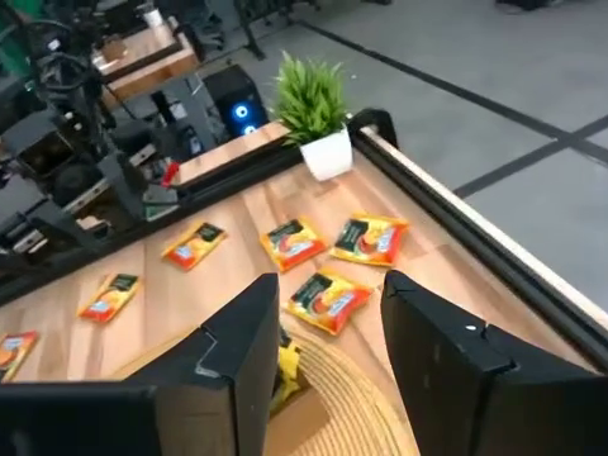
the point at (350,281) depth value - 16.9 in.
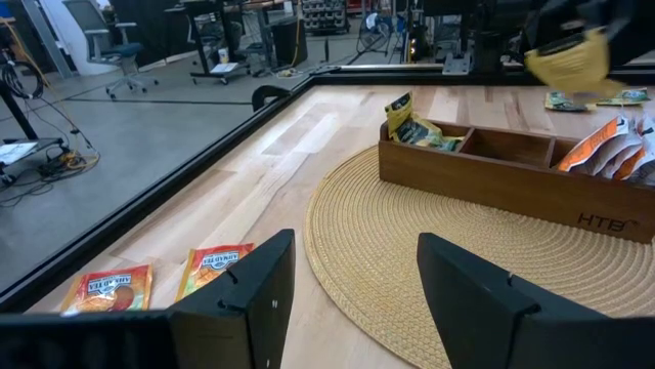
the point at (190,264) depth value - 11.3 in.
